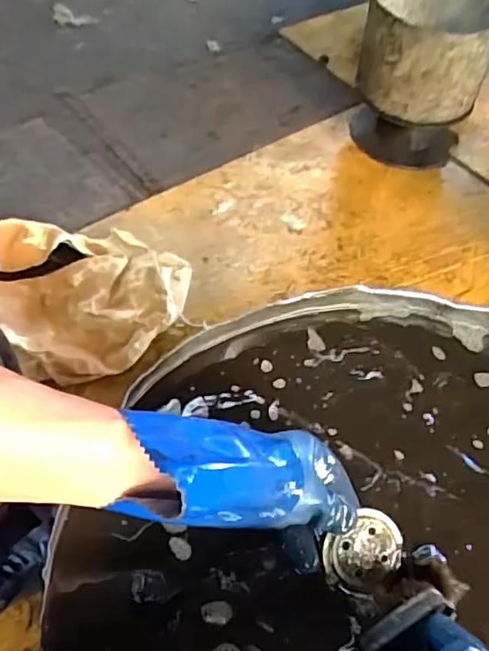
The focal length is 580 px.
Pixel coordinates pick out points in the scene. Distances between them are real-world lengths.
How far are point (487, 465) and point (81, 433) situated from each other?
0.36m

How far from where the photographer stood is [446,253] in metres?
1.29

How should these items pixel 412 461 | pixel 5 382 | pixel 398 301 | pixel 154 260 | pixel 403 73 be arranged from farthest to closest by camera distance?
pixel 403 73, pixel 154 260, pixel 398 301, pixel 412 461, pixel 5 382

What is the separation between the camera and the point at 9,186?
1.33 meters

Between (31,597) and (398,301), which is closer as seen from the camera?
(398,301)

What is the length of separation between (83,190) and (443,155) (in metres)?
0.81

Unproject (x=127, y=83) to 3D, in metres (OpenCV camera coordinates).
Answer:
(-0.272, -0.539, 1.524)

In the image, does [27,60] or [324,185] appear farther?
[27,60]

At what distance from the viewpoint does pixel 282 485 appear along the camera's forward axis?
38.6cm

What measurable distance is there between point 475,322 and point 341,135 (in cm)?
98.2

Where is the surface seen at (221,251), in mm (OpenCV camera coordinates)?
(-45, -135, 1228)

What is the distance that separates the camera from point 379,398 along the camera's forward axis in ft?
1.81

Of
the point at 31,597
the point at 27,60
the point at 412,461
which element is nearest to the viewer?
the point at 412,461

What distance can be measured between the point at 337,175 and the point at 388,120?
0.522ft

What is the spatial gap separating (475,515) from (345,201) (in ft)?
3.29

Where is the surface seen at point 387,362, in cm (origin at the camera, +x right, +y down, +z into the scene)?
(14.1, 3.9, 58.0)

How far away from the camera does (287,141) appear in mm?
1454

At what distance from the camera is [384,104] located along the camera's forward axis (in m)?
1.38

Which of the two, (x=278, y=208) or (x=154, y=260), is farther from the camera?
(x=278, y=208)

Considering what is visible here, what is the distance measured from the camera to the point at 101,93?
59.91 inches

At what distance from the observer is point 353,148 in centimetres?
145.8

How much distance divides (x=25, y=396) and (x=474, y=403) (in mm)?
405

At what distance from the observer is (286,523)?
395mm
